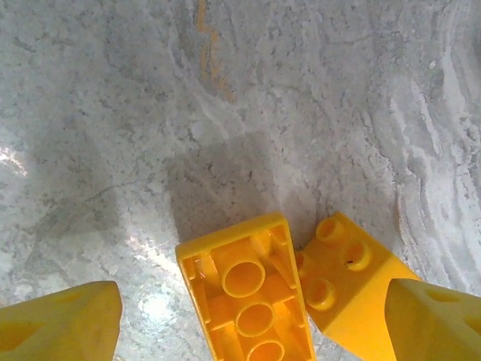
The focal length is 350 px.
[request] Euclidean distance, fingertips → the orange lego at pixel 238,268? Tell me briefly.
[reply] The distance from the fingertips to the orange lego at pixel 238,268 is 13 mm.
